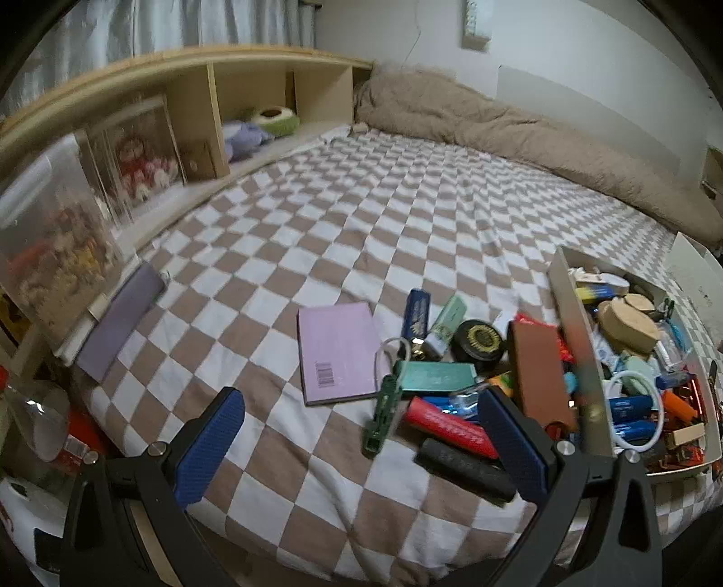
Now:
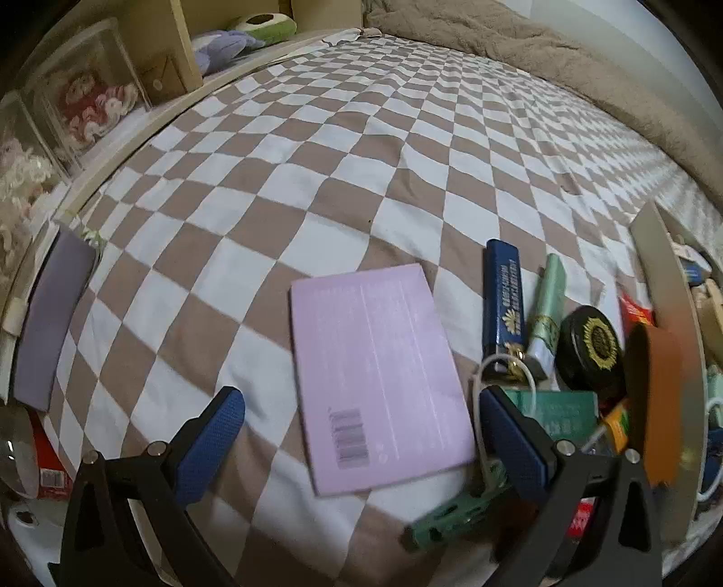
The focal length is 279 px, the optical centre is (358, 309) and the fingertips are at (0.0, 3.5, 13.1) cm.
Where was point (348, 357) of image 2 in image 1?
[326, 342]
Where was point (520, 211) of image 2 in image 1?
[441, 272]
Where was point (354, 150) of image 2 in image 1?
[337, 240]
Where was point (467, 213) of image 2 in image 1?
[401, 277]
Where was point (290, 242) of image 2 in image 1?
[298, 291]
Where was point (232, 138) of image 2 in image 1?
[257, 225]
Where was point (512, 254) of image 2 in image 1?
[425, 296]
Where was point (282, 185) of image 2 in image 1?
[292, 261]
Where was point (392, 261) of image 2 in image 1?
[352, 300]
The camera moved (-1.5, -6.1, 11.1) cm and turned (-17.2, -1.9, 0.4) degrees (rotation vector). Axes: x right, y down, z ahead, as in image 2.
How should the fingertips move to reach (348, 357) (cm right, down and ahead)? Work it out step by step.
In image 1: (326, 342)
Lens distortion: small
Corrected for the turn = (326, 342) rotated by (17.2, 1.9, -0.4) degrees = (335, 258)
Parallax in y = 258 - 357 = -99 px
Pixels from centre = 258 - 309 = -51 px
Depth = (focal length * move down - pixels from centre * move ahead) / parallax = (279 * (-6.1) - (-51) * 11.1) / (-99) = (-1701.9 - (-566.1)) / (-99) = -1135.8 / (-99) = 11.5 cm
Right of the camera = (x - centre x) * depth / focal length = (348 - 358) * 11.5 / 279 = -0.4 cm
Down from the camera = (y - centre y) * depth / focal length = (357 - 309) * 11.5 / 279 = 2.0 cm
From the fingertips = (right, down, depth) - fingertips = (-0.4, 2.0, 11.5) - (0.0, 3.5, 13.1) = (-0.4, -1.5, -1.6) cm
Between the fingers? no
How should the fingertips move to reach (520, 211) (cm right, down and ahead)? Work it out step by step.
In image 1: (441, 272)
Lens distortion: too large to triangulate
Estimated depth ≈ 17.3 cm
Right of the camera ≈ 12.1 cm
Down from the camera ≈ -7.4 cm
From the fingertips = (right, down, depth) - fingertips = (12.1, -7.4, 17.3) - (0.0, 3.5, 13.1) = (12.1, -10.9, 4.2) cm
Between the fingers? no
